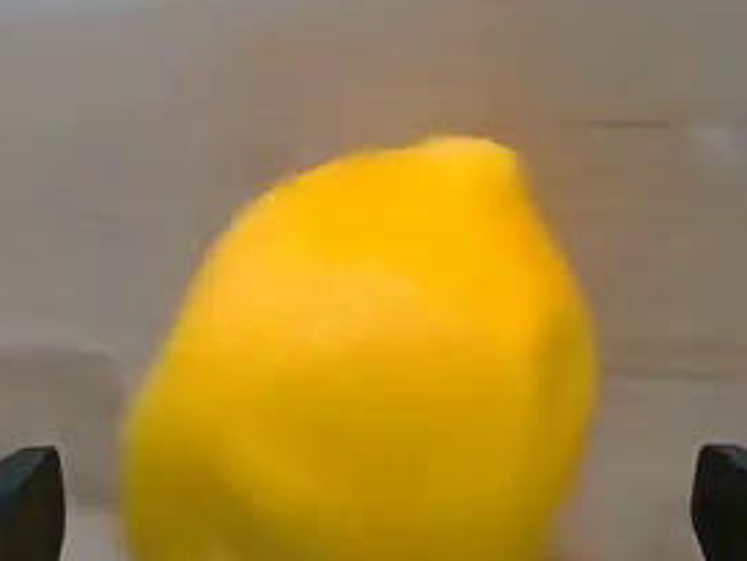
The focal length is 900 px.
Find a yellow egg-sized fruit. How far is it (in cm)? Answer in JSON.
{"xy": [363, 430], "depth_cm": 7.8}
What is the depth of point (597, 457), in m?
0.124
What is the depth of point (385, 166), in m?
0.089
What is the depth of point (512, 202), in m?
0.087
